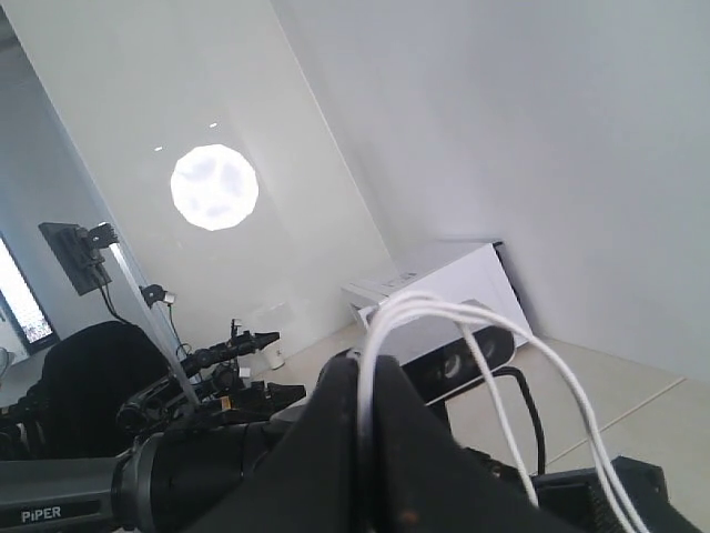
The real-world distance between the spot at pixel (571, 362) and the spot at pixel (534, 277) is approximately 0.20 meters.
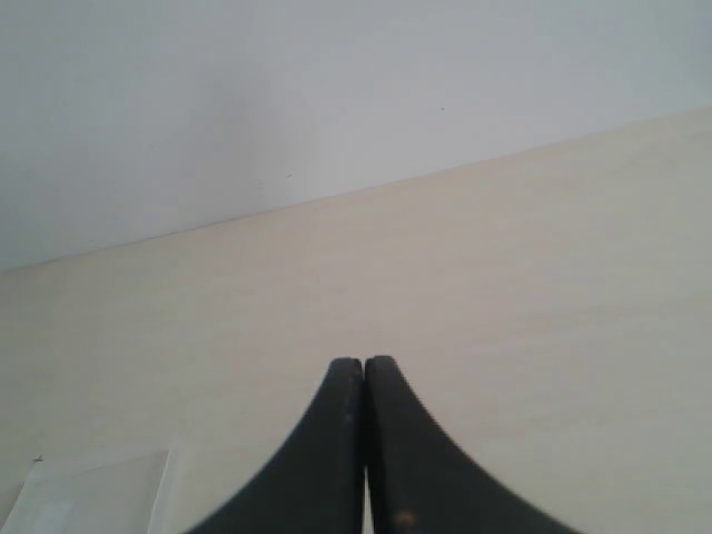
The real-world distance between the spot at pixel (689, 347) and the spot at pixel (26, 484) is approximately 0.48 meters.
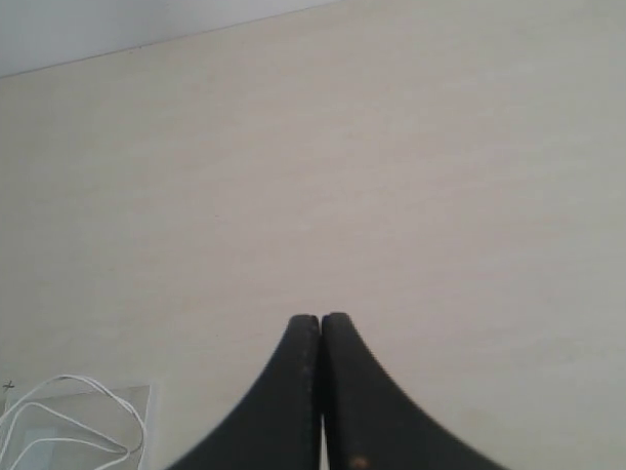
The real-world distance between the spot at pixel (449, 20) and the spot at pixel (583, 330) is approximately 0.35 meters.
